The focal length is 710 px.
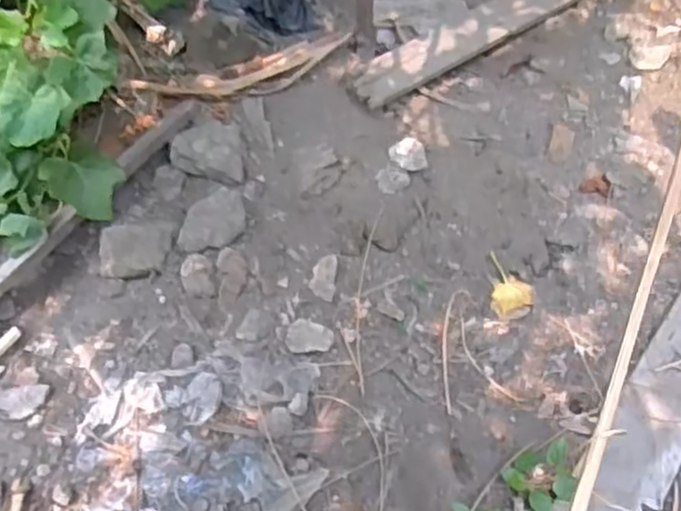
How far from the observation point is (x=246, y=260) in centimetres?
109.3

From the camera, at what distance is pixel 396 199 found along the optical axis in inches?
44.43

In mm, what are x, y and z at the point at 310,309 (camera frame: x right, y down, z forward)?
(-43, 80, 1049)

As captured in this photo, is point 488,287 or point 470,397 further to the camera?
point 488,287

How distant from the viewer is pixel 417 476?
35.19 inches

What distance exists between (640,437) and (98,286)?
807 millimetres

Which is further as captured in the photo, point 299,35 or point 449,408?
point 299,35

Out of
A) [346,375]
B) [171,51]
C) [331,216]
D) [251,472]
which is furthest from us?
[171,51]

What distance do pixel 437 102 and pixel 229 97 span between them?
35.9cm

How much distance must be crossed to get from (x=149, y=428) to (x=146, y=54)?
666 millimetres

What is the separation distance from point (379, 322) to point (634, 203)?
1.505 feet

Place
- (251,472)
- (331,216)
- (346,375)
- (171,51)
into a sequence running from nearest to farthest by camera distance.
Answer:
(251,472) < (346,375) < (331,216) < (171,51)

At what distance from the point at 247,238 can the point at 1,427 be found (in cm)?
43.1

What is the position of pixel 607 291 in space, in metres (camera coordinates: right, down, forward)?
(0.397, 0.053, 1.033)

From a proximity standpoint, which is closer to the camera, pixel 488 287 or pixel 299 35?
pixel 488 287

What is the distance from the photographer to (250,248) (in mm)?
1102

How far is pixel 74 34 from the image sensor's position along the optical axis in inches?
38.03

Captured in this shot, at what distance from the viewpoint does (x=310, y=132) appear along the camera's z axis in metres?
1.20

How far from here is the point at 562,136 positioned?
119.4 centimetres

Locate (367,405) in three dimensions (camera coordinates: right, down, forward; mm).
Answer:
(37, 204, 950)

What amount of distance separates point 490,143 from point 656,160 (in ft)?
0.90

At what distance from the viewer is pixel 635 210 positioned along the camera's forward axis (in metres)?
1.11

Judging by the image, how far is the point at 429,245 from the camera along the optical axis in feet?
3.63
